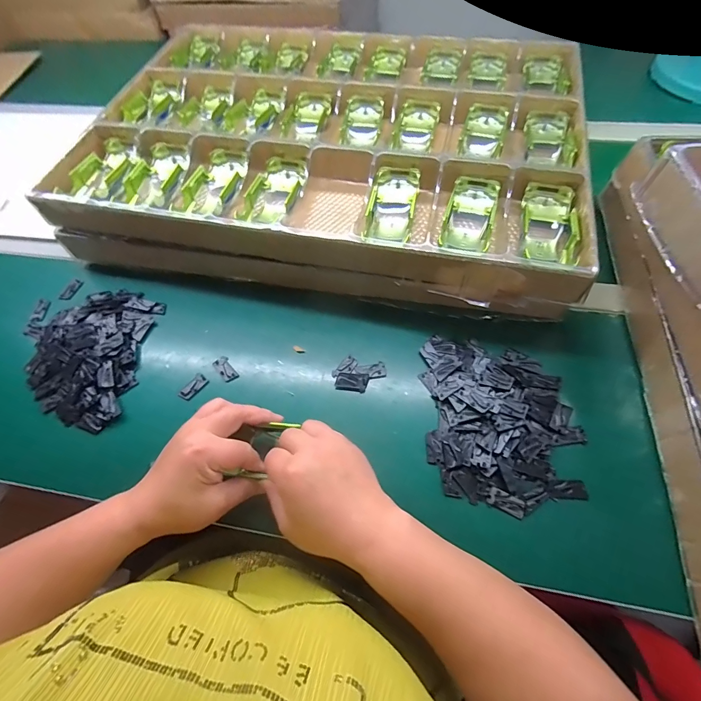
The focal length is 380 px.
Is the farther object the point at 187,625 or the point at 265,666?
the point at 187,625

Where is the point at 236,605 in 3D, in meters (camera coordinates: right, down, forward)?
(-0.077, 0.171, 0.254)

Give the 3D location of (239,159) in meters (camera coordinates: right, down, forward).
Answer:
(-0.148, -0.255, 0.502)

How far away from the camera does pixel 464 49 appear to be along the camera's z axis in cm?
57.8

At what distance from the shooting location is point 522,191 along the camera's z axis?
0.440 meters

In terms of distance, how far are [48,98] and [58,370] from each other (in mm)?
763

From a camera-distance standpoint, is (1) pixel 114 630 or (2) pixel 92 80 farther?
(2) pixel 92 80

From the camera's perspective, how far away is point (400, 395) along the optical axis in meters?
0.417

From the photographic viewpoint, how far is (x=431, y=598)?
0.278 metres

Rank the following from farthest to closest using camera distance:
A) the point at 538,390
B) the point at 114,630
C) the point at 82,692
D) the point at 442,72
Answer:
the point at 442,72 → the point at 538,390 → the point at 114,630 → the point at 82,692

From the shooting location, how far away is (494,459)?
0.367 metres

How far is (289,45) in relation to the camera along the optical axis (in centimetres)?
62.6

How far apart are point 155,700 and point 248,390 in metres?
0.277

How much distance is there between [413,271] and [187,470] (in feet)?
0.951

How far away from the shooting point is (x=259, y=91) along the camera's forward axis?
21.95 inches

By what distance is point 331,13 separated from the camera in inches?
32.55

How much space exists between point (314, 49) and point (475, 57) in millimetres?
253

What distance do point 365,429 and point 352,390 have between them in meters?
0.047

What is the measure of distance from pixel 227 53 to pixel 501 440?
28.93 inches

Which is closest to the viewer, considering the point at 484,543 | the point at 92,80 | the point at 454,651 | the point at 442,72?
the point at 454,651

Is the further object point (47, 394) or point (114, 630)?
point (47, 394)

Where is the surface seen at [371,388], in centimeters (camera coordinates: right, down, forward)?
(2.4, 4.3, 42.4)

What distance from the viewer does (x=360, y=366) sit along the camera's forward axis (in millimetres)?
437
